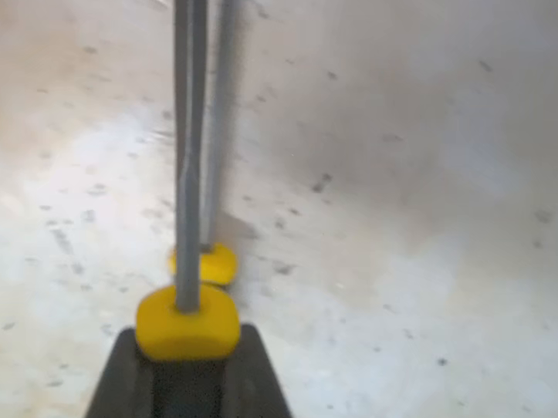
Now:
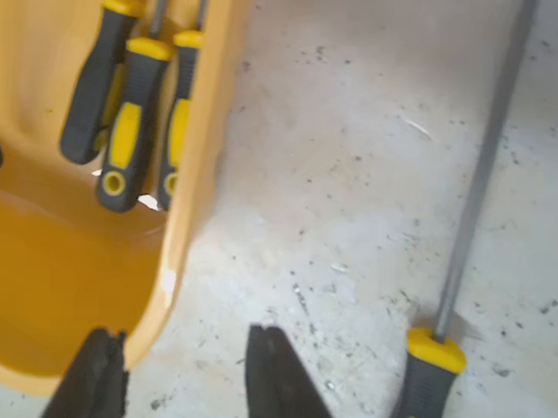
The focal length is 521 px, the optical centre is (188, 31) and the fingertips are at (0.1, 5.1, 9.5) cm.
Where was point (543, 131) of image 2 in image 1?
out of view
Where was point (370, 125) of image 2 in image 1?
[98, 5]
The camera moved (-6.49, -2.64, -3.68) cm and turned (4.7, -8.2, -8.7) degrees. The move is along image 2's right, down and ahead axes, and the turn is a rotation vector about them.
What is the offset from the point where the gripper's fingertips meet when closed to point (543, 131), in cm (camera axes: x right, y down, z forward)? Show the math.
In image 1: out of view, so can't triangulate
Estimated depth ≈ 15.6 cm
Right of the camera ≈ 10.7 cm
Down from the camera ≈ 2.8 cm
From the fingertips = (right, down, depth) - fingertips = (10.7, 2.8, 15.6) - (0.1, 5.1, 9.5) = (10.6, -2.3, 6.1) cm
Between the fingers? no
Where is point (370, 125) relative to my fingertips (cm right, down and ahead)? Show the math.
In image 1: (98, 5)
Lens distortion: small
Without the rotation = (98, 5) rotated by (-4.7, 8.2, 8.7) degrees = (175, 40)
Disparity in x = 175 - 370 = -195 px
Pixels from centre = 175 - 188 = -13 px
Depth = (focal length * move right - pixels from centre * move ahead) / disparity = (521 * (-6.49) - (-13) * (-3.68)) / (-195) = (-3381.29 - 47.84) / (-195) = -3429.13 / (-195) = 17.6 cm
Right of the camera ≈ 6.2 cm
Down from the camera ≈ 2.9 cm
From the fingertips = (right, down, depth) - fingertips = (6.2, 2.9, 17.6) - (0.1, 5.1, 9.5) = (6.1, -2.2, 8.1) cm
Between the fingers? no
